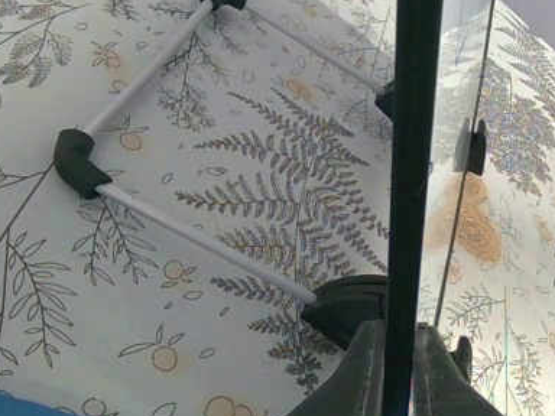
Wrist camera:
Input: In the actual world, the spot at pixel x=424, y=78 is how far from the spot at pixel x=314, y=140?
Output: 22.2 cm.
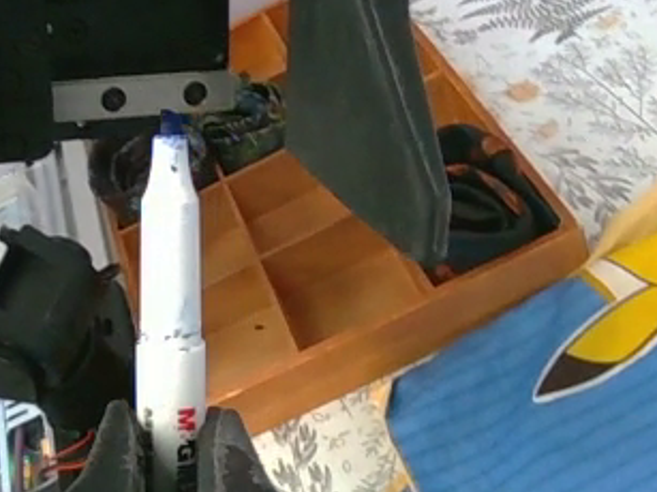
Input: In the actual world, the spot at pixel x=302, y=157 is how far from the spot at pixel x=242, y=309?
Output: 42.0 cm.
